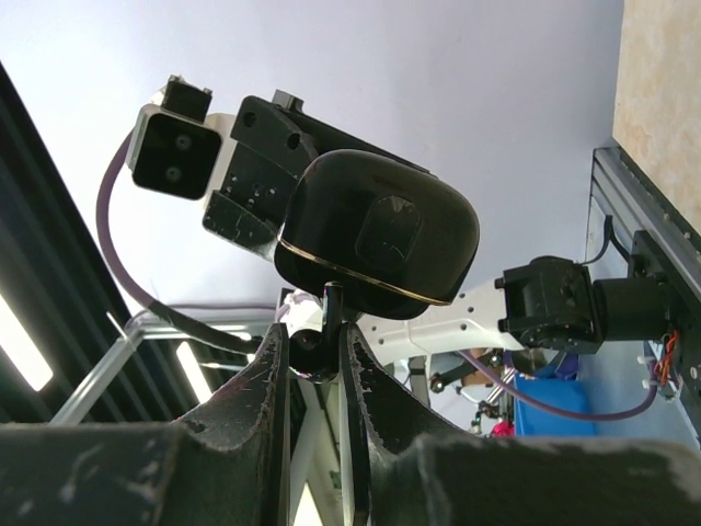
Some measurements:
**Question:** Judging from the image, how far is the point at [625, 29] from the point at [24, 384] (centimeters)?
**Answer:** Around 237.7 cm.

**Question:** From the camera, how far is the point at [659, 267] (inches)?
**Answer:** Around 18.6 in.

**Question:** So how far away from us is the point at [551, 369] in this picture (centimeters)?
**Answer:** Around 90.8 cm.

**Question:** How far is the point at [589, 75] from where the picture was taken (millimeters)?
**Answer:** Around 642 mm.

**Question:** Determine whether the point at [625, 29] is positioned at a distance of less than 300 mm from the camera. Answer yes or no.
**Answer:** No.

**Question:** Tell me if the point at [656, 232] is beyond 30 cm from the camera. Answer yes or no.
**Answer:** Yes.

